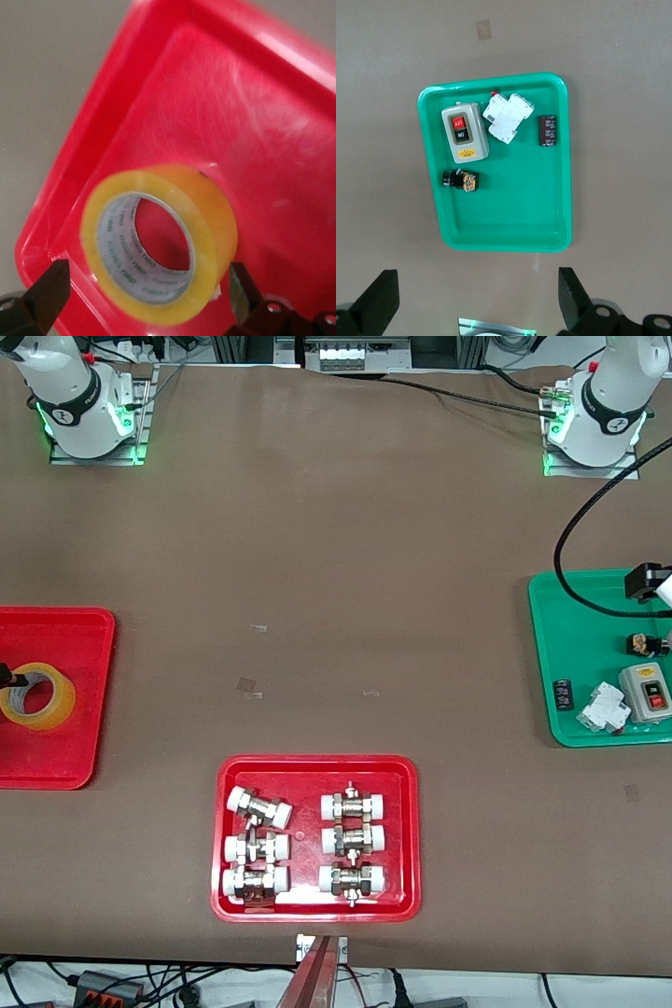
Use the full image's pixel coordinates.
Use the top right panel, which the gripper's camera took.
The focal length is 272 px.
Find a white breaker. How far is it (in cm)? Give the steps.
Pixel: (508, 117)
Edges: (491, 133), (519, 95)
Size in pixels = √((519 − 491)² + (133 − 95)²) = 47 px
Real size ≈ 8.0 cm
Distance from the camera = focal length × real size ÷ size in pixels = 272 × 8.0 ÷ 47 = 46.3 cm
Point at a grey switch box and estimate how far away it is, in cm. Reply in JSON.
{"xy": [466, 133], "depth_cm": 46.0}
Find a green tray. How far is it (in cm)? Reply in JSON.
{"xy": [502, 224], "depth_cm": 56.1}
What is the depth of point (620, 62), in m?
0.427
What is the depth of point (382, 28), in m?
0.484
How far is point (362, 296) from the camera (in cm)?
11.9
